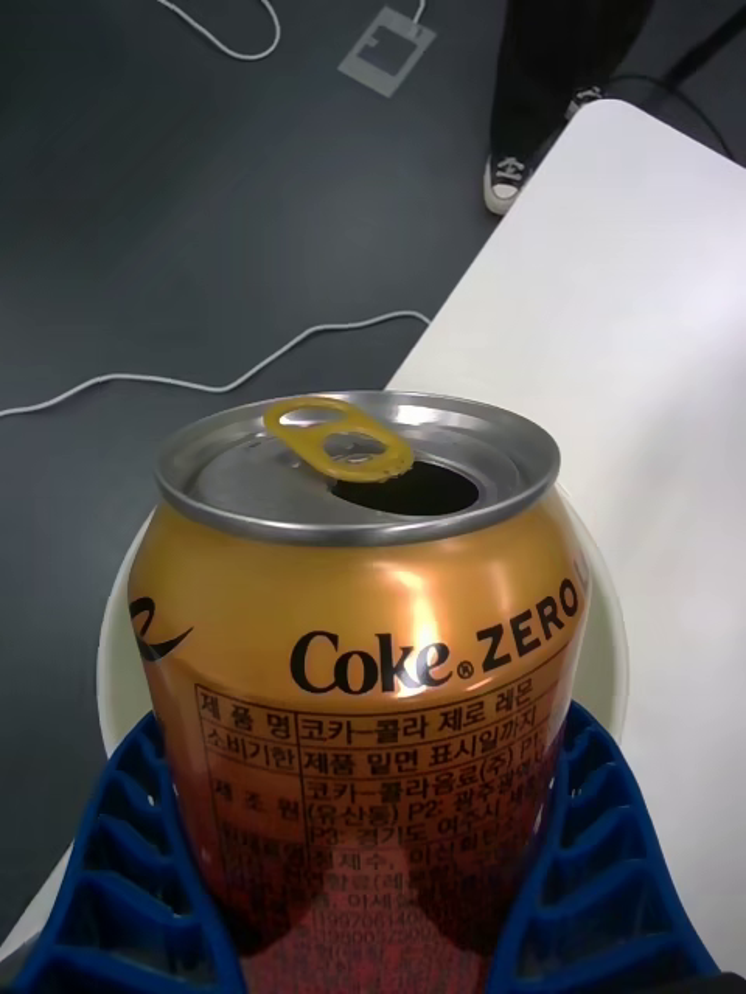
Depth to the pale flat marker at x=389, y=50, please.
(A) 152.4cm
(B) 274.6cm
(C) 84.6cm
A
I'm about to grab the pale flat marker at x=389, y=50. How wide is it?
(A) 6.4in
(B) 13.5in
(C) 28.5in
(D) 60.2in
A
